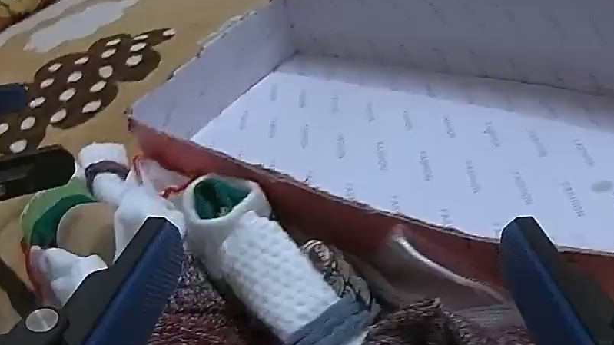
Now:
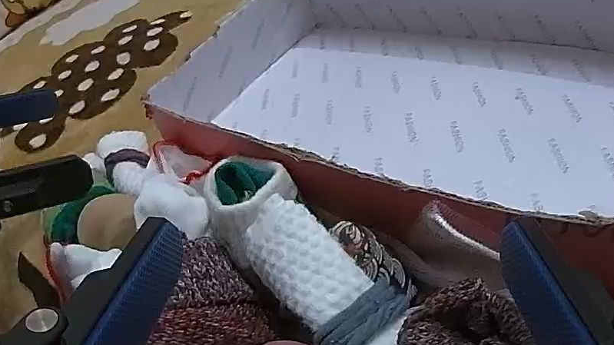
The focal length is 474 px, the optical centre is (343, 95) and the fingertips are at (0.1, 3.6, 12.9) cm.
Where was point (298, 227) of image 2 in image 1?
[271, 243]
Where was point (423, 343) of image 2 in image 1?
out of view
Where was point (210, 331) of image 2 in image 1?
[184, 336]
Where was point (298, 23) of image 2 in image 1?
[279, 48]
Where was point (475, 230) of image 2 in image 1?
[437, 254]
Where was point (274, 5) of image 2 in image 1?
[257, 30]
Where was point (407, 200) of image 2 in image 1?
[374, 224]
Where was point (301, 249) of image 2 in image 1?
[273, 263]
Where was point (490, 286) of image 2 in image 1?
[448, 305]
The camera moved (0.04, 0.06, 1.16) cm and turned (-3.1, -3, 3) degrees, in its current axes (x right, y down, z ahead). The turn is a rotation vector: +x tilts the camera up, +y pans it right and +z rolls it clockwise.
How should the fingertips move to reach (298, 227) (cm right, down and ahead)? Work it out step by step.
Match in image 1: (271, 243)
Lens distortion: too large to triangulate
Depth by eye ≈ 14.7 cm
Right of the camera = (x - centre x) · depth / focal length = (298 - 343) · 14.7 / 474 = -1.4 cm
Down from the camera = (y - centre y) · depth / focal length = (227 - 95) · 14.7 / 474 = 4.1 cm
Offset = (right, down, depth) - fingertips = (-1.4, 4.1, 14.7) - (0.1, 3.6, 12.9) = (-1.5, 0.5, 1.8) cm
Between the fingers? no
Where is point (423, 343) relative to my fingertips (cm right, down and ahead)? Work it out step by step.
Match in image 1: out of view, so can't triangulate
Depth by eye ≈ 12.1 cm
Right of the camera ≈ 2.3 cm
Down from the camera ≈ 7.1 cm
Offset = (right, down, depth) - fingertips = (2.3, 7.1, 12.1) - (0.1, 3.6, 12.9) = (2.2, 3.5, -0.8) cm
Between the fingers? no
